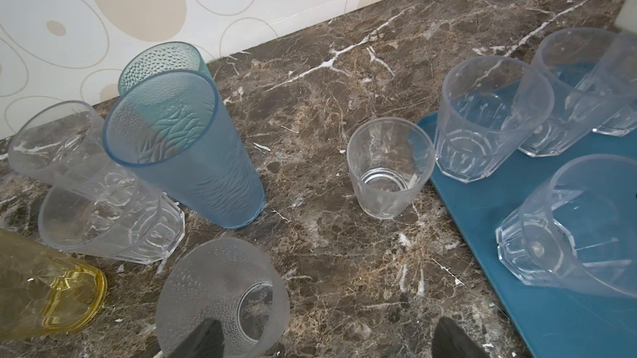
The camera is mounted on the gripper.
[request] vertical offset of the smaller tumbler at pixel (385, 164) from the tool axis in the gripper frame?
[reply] The up/down offset of the smaller tumbler at pixel (385, 164) from the tool axis, in the end effector's frame, is 3.0 cm down.
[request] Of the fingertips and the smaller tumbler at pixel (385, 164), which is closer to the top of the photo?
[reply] The smaller tumbler at pixel (385, 164) is closer to the top edge than the fingertips.
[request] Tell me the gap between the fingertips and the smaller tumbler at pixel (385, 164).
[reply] The straight-line distance between the gripper tips and the smaller tumbler at pixel (385, 164) is 22.8 cm.
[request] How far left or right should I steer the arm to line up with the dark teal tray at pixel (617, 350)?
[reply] With respect to the gripper tips, the lateral displacement of the dark teal tray is 23.0 cm right.
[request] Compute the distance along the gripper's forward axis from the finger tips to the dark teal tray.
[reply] Looking down the gripper's axis, the fingertips are behind the dark teal tray by 6.7 cm.
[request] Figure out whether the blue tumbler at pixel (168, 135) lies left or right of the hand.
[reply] To reach the blue tumbler at pixel (168, 135), the hand has to go left.
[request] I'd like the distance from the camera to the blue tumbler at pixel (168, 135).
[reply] The picture puts the blue tumbler at pixel (168, 135) at a depth of 24.2 cm.
